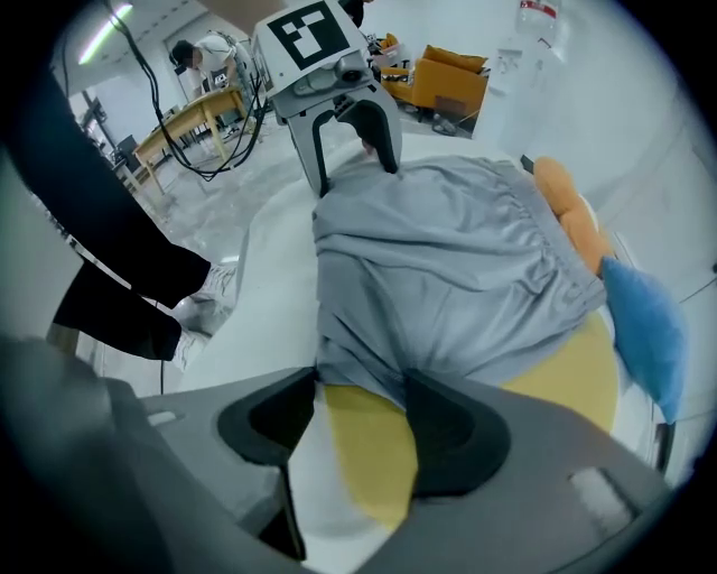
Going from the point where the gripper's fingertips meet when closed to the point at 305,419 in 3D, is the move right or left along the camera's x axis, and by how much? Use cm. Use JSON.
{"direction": "left", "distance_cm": 2.1}

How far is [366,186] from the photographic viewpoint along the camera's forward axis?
0.16 metres

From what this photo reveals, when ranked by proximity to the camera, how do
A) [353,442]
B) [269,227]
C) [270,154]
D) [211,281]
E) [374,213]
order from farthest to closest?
[270,154]
[211,281]
[269,227]
[374,213]
[353,442]

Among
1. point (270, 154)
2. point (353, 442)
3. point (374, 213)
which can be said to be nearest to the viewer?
point (353, 442)

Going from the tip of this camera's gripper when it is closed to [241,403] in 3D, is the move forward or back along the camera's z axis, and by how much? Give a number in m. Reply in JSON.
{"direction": "back", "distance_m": 0.063}

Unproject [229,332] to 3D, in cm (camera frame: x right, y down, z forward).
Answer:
(-12.3, 4.2, 13.7)

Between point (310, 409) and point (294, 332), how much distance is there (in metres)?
0.06

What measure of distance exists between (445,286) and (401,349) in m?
0.05

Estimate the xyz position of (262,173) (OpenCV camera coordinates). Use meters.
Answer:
(-0.458, -0.556, 0.662)

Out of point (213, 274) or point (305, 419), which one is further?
point (213, 274)

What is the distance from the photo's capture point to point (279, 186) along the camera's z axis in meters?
0.58

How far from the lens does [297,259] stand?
0.529 feet

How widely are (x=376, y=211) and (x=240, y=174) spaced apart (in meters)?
1.02

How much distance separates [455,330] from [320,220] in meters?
0.13

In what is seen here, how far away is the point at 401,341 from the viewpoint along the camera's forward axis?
0.10 metres

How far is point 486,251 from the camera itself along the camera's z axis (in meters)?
0.10

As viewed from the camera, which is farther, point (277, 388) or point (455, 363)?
point (455, 363)

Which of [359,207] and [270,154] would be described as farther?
[270,154]

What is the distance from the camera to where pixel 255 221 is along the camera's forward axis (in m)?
0.21

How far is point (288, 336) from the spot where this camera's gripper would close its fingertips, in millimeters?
50

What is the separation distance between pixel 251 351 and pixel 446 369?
0.14 metres

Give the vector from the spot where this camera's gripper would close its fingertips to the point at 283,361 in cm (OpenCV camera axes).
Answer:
(-4.6, 0.0, 0.5)

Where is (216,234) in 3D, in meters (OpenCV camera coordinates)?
(-0.522, -0.199, 0.506)

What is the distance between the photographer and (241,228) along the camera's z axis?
1.599 ft

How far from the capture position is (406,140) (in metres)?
0.24

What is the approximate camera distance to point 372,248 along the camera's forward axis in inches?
4.55

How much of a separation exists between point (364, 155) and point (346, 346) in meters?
0.26
